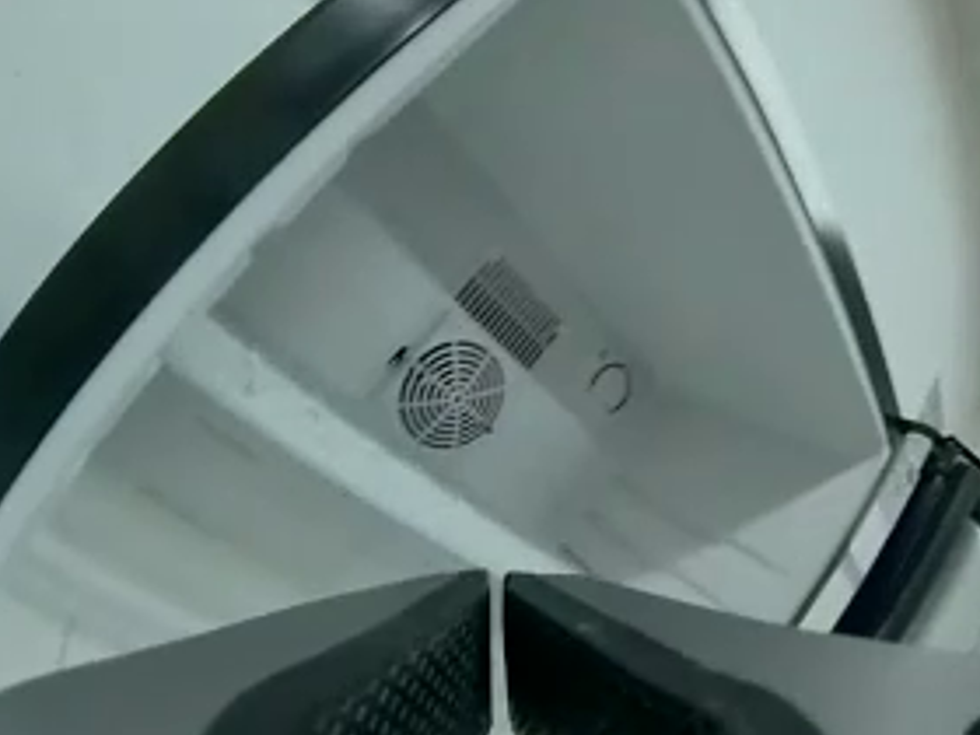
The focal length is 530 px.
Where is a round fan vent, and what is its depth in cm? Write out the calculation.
Position in the image: (442, 393)
Endpoints: (397, 395), (502, 395)
Apparent size = 502 - 397 = 105 px
Physical size ≈ 7.6 cm
Distance from the camera = focal length * physical size / apparent size = 530 * 7.6 / 105 = 38.4 cm
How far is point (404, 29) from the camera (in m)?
0.12
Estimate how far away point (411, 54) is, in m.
0.12
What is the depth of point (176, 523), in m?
0.29
